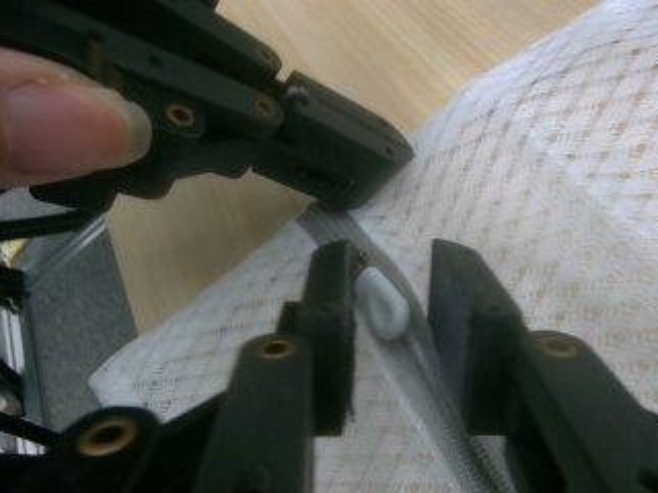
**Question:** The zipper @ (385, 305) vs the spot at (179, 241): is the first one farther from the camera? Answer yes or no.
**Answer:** no

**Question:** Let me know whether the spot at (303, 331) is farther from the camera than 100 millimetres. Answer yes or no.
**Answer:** no

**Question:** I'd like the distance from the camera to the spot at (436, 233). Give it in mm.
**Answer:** 127 millimetres

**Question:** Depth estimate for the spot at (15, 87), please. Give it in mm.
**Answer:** 65 millimetres

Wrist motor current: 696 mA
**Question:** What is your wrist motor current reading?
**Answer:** My wrist motor current reads 696 mA.

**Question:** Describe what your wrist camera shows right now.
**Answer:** A white mesh fabric item with a zipper lies on a light wood-grain surface, and two black gripper fingers sit on either side of the pale zipper pull. Another black jointed gripper reaches in from the upper left near the end of the zipper, with a person's thumb or fingertip beside it. A grey floor is visible at the left.

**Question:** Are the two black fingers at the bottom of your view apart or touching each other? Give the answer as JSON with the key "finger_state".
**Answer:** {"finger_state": "apart"}

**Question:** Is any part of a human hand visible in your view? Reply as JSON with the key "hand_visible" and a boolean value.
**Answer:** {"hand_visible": true}

